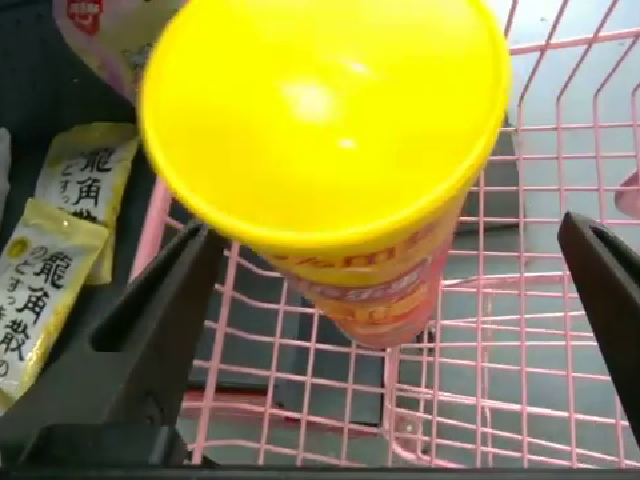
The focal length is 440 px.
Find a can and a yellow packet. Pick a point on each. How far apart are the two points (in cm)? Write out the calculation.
Can: pixel (324, 102), depth ≈ 8.2 cm
Yellow packet: pixel (7, 335), depth ≈ 44.2 cm
Gap in the image plane ≈ 37.0 cm
Depth gap = 44.2 − 8.2 = 36.0 cm
Distance = √(gap in the image plane² + depth gap²) = √(37.0² + 36.0²) = 51.6 cm
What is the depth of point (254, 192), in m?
0.080
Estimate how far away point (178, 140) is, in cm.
8.2
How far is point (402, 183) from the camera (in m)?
0.078
